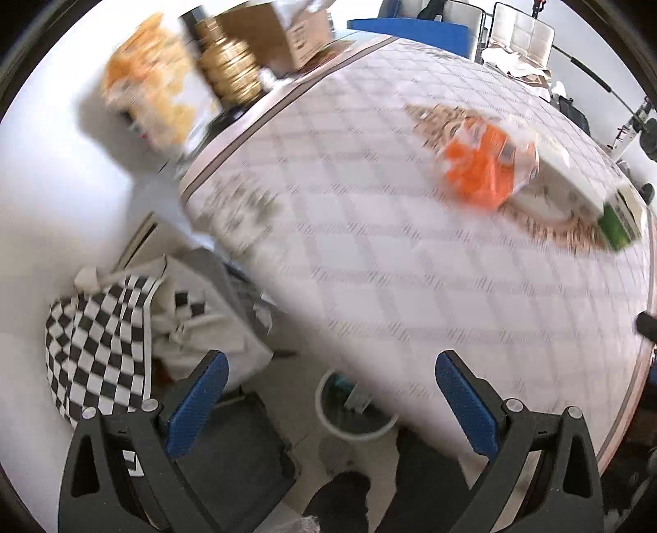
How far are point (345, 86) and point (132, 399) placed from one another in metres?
0.785

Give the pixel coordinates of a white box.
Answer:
(563,180)

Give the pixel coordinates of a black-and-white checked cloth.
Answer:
[97,347]

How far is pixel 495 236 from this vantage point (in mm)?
248

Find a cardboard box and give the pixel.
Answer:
(278,35)

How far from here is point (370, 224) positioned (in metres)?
0.276

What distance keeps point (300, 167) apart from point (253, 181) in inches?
2.70

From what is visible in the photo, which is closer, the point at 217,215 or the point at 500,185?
the point at 500,185

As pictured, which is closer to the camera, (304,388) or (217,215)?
(217,215)

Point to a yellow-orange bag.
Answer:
[152,82]

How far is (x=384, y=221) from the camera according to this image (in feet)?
0.901

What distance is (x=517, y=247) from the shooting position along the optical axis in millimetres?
240

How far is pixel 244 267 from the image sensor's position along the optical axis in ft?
0.985

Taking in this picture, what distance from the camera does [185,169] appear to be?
1.191ft

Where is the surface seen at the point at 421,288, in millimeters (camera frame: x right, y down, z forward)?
(94, 10, 248)

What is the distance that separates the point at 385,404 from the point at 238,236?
26.4 cm

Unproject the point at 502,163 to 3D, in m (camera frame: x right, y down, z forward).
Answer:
(0.203, -0.134, 0.224)

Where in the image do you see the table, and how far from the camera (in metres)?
(370, 255), 0.267 metres

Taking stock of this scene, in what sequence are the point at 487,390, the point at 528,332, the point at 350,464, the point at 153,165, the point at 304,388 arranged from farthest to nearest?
the point at 304,388, the point at 350,464, the point at 153,165, the point at 528,332, the point at 487,390

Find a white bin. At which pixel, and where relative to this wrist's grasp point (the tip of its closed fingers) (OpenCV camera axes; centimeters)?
(353, 409), offset (8.0, 40.9, 63.6)

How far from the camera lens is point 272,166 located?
325 millimetres

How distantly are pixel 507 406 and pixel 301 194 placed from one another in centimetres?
29.8

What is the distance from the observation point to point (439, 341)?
0.230 metres
